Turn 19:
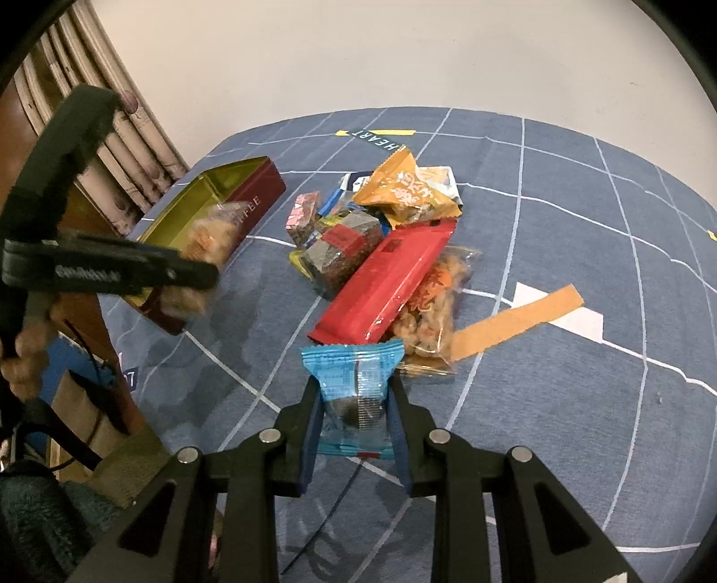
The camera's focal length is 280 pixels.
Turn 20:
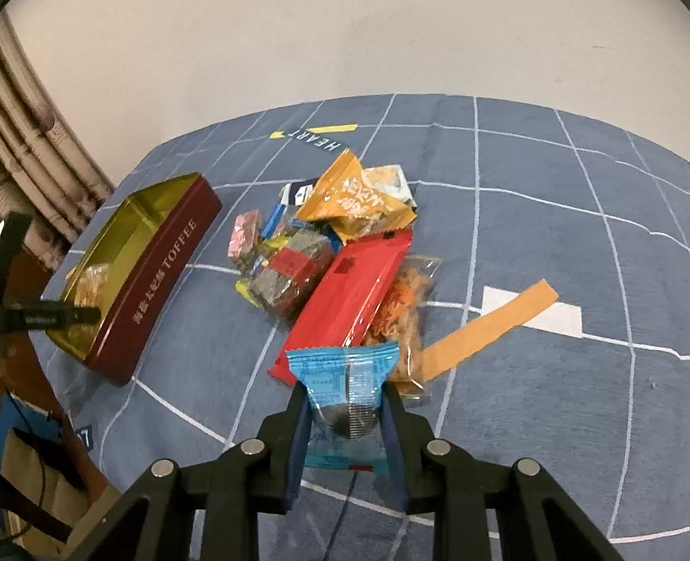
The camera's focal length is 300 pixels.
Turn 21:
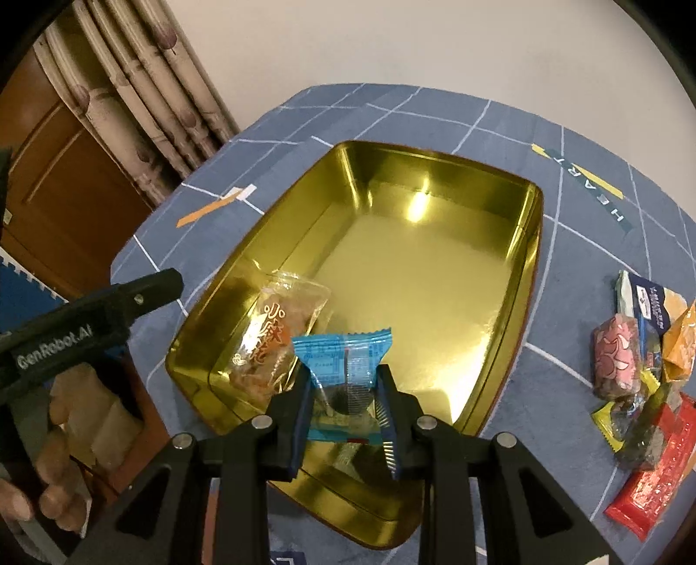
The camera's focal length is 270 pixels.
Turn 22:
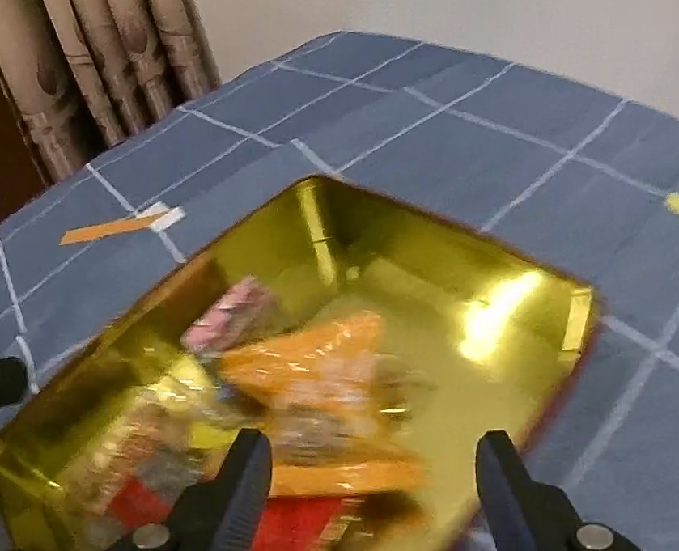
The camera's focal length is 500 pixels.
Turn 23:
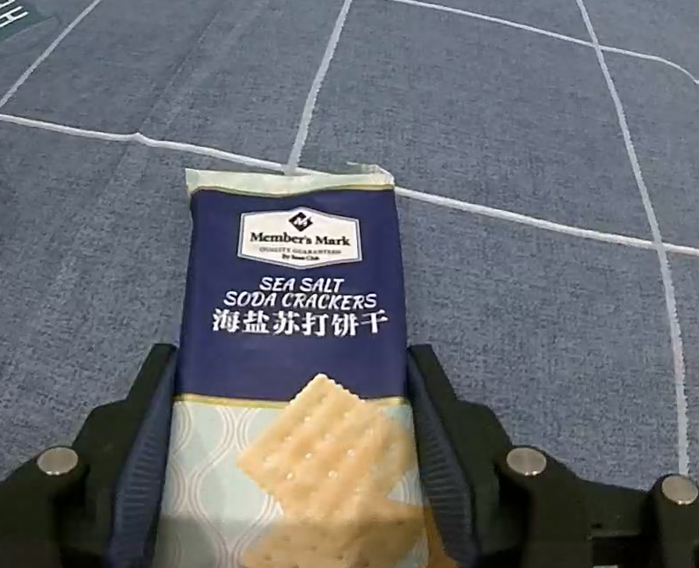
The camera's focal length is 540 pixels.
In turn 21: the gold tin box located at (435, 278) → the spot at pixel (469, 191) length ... 8.1 cm.
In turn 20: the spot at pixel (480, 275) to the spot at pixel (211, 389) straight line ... 20.2 cm.
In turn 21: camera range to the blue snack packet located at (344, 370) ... 10.9 cm.
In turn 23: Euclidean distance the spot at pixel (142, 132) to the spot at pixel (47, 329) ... 7.8 cm.
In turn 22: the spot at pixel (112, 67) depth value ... 88.1 cm.
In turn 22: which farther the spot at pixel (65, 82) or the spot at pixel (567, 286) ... The spot at pixel (65, 82).
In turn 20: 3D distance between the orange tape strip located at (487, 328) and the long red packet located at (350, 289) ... 8.7 cm.
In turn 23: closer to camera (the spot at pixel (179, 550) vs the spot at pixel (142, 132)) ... The spot at pixel (179, 550).
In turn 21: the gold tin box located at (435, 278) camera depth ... 17.9 cm.
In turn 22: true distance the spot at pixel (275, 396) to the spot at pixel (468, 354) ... 9.6 cm.
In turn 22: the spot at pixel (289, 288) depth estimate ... 28.1 cm.
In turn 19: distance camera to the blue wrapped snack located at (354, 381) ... 10.8 cm.
